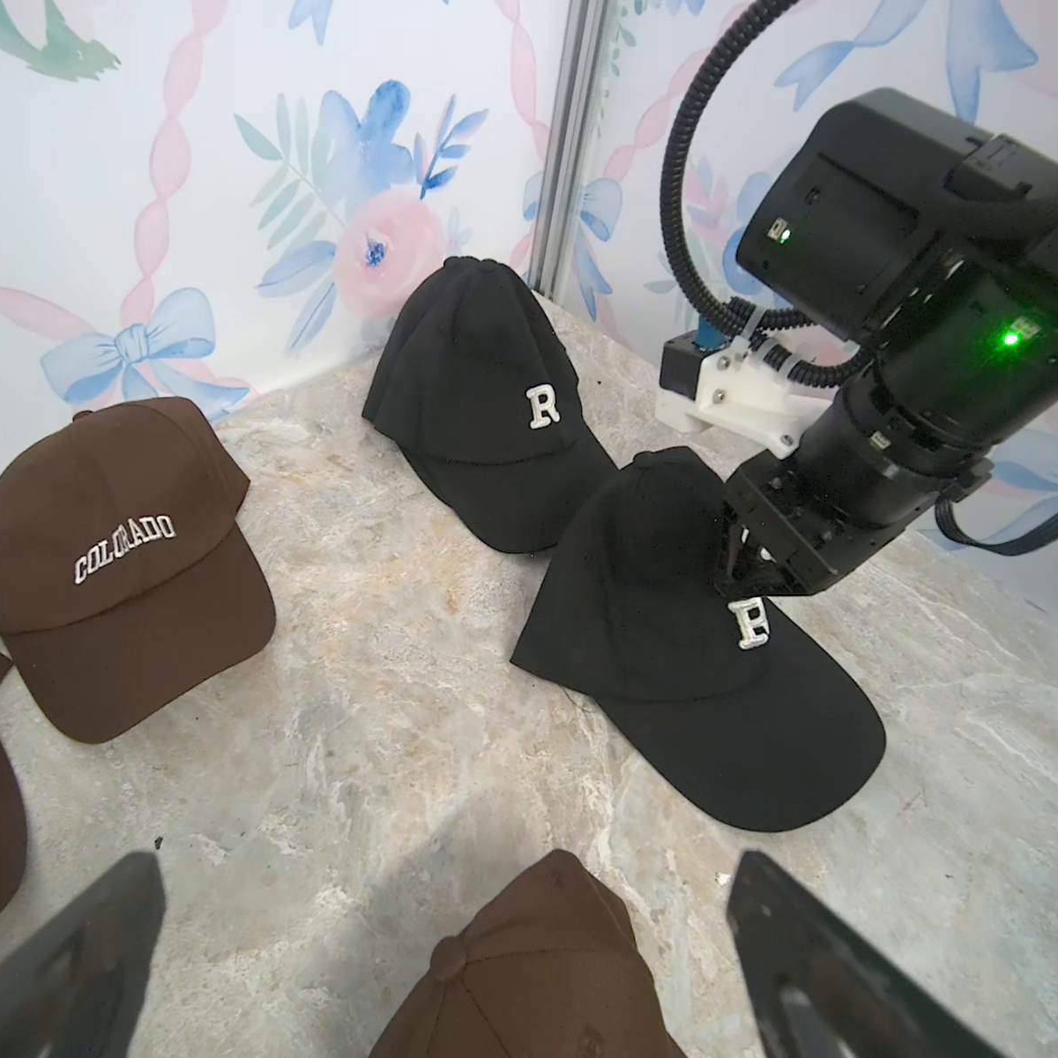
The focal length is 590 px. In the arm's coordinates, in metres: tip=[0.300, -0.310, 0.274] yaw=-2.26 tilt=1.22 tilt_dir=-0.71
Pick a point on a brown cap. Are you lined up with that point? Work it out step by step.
Brown cap: at (529, 972)
Going straight down, the gripper lands at: (423, 1018)
Error right in the picture ≈ 0.042 m
Error up in the picture ≈ 0.012 m
Picture right, in the arm's axes = (cos(yaw), sin(yaw)) = (cos(-2.26), sin(-2.26)) = (-0.636, -0.772)
Picture up, in the arm's axes = (-sin(yaw), cos(yaw)) = (0.772, -0.636)
Move = error right × picture right + error up × picture up = 0.042 × (-0.636, -0.772) + 0.012 × (0.772, -0.636) = (-0.017, -0.040) m
Goal = tip + move = (0.300, -0.310) + (-0.017, -0.040) = (0.283, -0.350) m
Length of the move = √((-0.017)² + (-0.040)²) = 0.043 m
Lined up (within 0.02 m)? 0.043 ≥ 0.02, so no
